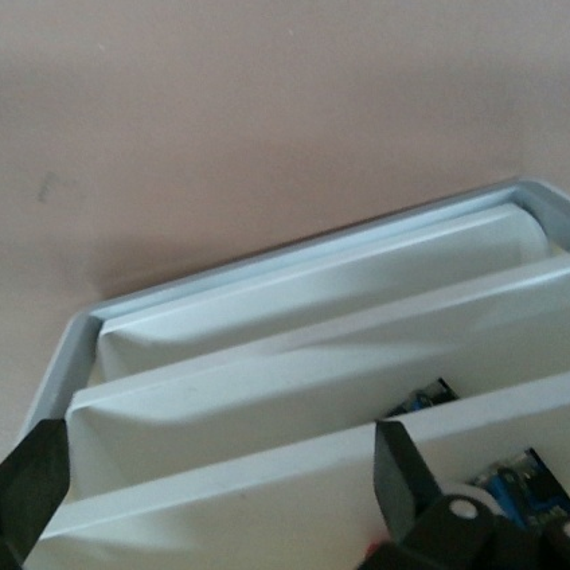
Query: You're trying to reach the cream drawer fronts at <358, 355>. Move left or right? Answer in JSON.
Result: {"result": "right"}
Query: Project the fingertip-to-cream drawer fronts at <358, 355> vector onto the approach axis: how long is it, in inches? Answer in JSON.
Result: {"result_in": 3.1}
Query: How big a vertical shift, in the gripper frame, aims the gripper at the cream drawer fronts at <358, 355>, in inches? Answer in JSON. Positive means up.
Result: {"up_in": 0.3}
